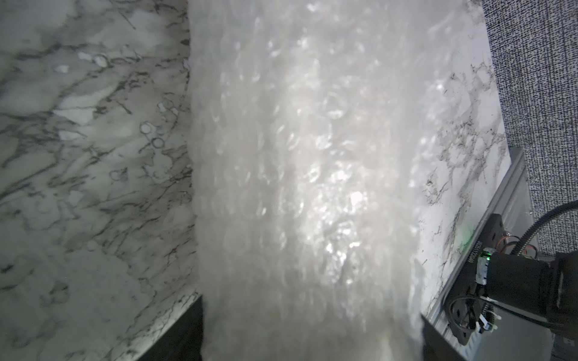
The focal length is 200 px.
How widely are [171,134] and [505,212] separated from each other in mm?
518

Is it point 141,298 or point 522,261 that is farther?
point 522,261

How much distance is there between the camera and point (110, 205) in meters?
0.091

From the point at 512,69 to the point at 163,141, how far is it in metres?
0.591

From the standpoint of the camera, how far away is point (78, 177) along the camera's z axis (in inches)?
3.37

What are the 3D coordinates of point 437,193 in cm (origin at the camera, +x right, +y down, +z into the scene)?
(17.1, 1.2, 24.1)

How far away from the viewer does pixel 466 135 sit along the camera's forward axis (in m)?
0.273

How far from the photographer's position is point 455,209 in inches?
10.55

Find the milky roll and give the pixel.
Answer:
(300, 175)

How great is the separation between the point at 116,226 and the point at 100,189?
17 mm

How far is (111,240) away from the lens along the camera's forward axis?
0.091 meters

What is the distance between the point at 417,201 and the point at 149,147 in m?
0.237

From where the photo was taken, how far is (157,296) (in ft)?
0.327

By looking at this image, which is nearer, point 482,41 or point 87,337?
point 87,337

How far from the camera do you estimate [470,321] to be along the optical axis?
271 mm

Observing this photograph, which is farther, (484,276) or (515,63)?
(515,63)

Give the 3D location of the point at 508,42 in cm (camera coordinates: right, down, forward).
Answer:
(39.6, -24.3, 37.2)

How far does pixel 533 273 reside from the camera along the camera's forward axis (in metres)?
0.236
